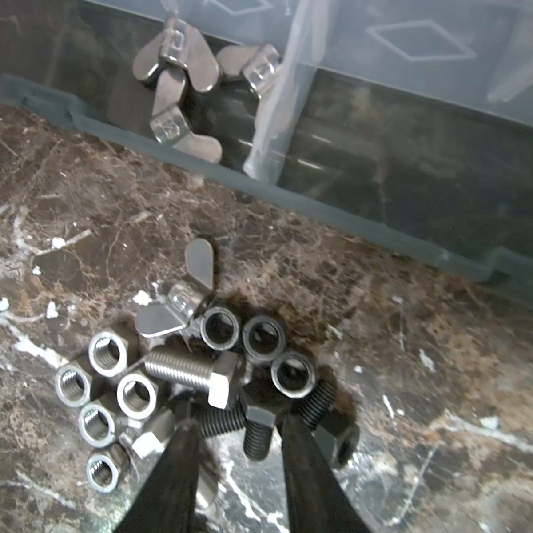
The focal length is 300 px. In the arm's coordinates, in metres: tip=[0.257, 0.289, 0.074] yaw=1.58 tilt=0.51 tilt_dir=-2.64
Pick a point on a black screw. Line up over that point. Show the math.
Black screw: at (257, 434)
Spot straight below the gripper: (266, 374)
Error right in the picture ≈ -0.004 m
Error up in the picture ≈ -0.026 m
Picture right, in the arm's axes = (cos(yaw), sin(yaw)) = (cos(1.58), sin(1.58)) = (-0.009, 1.000)
Picture up, in the arm's axes = (-sin(yaw), cos(yaw)) = (-1.000, -0.009)
Move = error right × picture right + error up × picture up = -0.004 × (-0.009, 1.000) + (-0.026) × (-1.000, -0.009) = (0.026, -0.004) m
New position = tip + move = (0.257, 0.289) + (0.026, -0.004) = (0.283, 0.285) m
Length of the move = √(0.026² + (-0.004)²) = 0.026 m
Lined up before the move (within 0.02 m)? 0.026 ≥ 0.02, so no
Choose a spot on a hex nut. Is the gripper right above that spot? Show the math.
Hex nut: at (337, 431)
Spot straight below the gripper: (266, 374)
Error right in the picture ≈ 0.032 m
Error up in the picture ≈ -0.018 m
Picture right, in the arm's axes = (cos(yaw), sin(yaw)) = (cos(1.58), sin(1.58)) = (-0.009, 1.000)
Picture up, in the arm's axes = (-sin(yaw), cos(yaw)) = (-1.000, -0.009)
Move = error right × picture right + error up × picture up = 0.032 × (-0.009, 1.000) + (-0.018) × (-1.000, -0.009) = (0.018, 0.032) m
New position = tip + move = (0.257, 0.289) + (0.018, 0.032) = (0.275, 0.321) m
Length of the move = √(0.018² + 0.032²) = 0.037 m
Lined up (within 0.02 m)? 0.037 ≥ 0.02, so no
